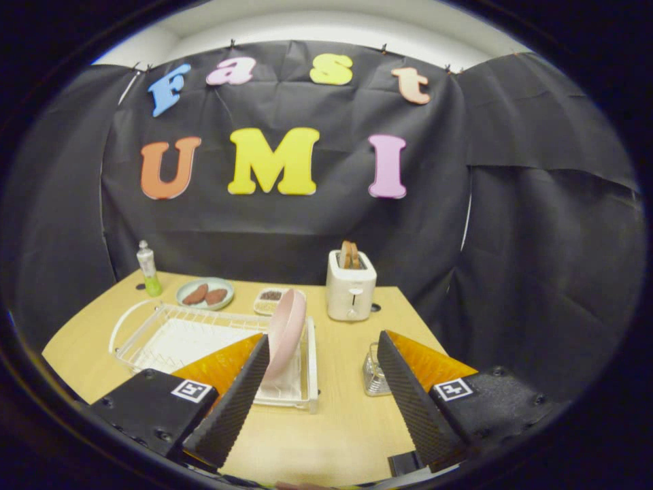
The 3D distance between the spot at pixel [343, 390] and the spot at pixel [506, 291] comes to 731 millimetres.
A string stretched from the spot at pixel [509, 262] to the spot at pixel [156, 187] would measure 1494 millimetres.
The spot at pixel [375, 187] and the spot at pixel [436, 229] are 354 millimetres apart.
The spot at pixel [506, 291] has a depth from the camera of 608 millimetres.
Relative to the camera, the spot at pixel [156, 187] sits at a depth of 705 millimetres.
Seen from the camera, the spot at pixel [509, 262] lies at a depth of 614 millimetres.
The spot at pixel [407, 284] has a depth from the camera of 964 millimetres.
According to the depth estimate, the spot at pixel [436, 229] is 898 millimetres from the camera.
